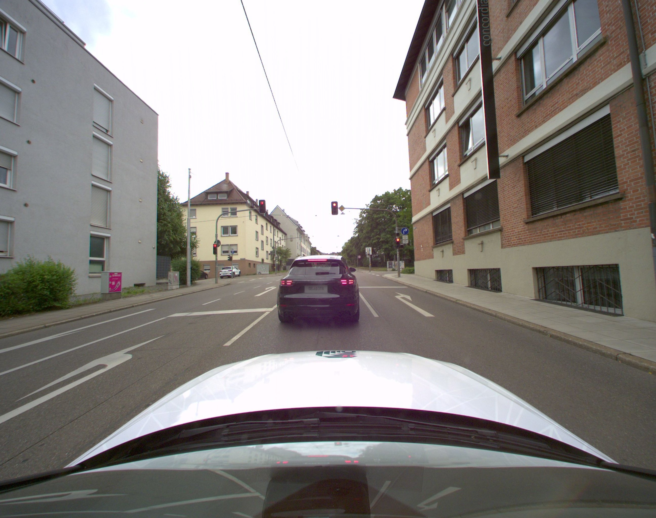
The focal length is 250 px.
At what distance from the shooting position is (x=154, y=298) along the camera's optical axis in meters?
11.8

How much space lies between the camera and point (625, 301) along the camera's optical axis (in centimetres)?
544

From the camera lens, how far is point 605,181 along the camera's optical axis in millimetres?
5897

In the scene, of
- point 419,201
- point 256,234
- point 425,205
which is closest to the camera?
point 425,205

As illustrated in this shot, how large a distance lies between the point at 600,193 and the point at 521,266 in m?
3.03

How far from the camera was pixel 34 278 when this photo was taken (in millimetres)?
8383

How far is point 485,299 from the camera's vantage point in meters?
8.13

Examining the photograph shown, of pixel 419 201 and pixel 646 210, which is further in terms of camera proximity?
pixel 419 201

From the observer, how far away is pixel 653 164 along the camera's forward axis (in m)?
4.92

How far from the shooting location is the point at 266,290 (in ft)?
43.5

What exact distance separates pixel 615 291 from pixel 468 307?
3123 millimetres

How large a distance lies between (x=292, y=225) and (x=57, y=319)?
205 feet

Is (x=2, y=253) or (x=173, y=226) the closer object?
(x=2, y=253)

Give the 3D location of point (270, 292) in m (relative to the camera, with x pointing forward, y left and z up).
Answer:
(12.46, 3.14, -1.72)

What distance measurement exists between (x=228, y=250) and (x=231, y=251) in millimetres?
7437

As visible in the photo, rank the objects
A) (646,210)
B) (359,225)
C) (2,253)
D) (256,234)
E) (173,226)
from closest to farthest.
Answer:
1. (646,210)
2. (2,253)
3. (173,226)
4. (256,234)
5. (359,225)

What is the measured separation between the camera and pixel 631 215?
5.35m

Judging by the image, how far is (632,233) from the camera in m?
5.30

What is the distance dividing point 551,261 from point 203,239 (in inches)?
1587

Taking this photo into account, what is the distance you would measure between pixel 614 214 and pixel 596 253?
0.98 m

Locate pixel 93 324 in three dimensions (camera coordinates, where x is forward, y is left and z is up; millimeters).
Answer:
(7053, 6872, -1912)

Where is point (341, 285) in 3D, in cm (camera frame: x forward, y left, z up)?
(551, -20, -62)

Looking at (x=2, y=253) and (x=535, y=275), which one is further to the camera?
(x=2, y=253)
